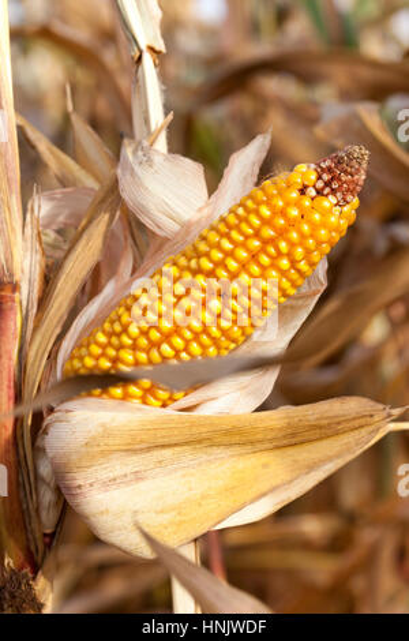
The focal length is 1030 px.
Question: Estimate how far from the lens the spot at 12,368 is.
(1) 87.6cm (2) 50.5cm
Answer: 2

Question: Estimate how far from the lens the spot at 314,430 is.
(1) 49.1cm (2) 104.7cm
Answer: 1

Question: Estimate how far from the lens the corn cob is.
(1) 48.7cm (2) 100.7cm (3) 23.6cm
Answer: 1

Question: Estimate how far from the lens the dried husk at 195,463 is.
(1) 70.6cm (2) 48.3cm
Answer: 2

